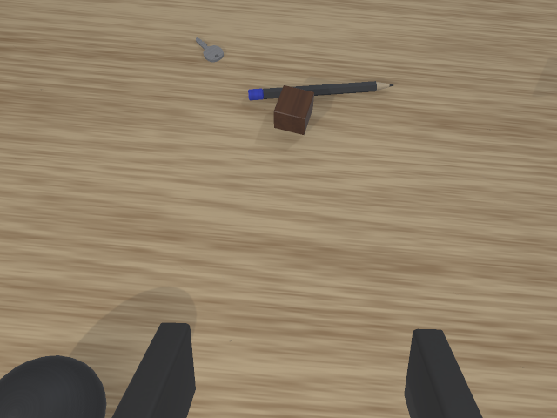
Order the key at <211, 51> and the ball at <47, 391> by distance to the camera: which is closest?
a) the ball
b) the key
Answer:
a) the ball
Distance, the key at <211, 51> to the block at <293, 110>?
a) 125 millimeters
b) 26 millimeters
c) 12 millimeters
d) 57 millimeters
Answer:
a) 125 millimeters
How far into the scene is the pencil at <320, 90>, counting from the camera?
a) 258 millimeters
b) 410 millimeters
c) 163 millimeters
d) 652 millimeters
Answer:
b) 410 millimeters
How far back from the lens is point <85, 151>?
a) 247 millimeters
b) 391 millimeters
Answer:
b) 391 millimeters
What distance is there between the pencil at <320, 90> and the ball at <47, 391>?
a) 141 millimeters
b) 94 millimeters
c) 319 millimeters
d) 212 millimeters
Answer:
c) 319 millimeters
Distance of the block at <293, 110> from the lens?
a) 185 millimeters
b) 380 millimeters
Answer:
b) 380 millimeters
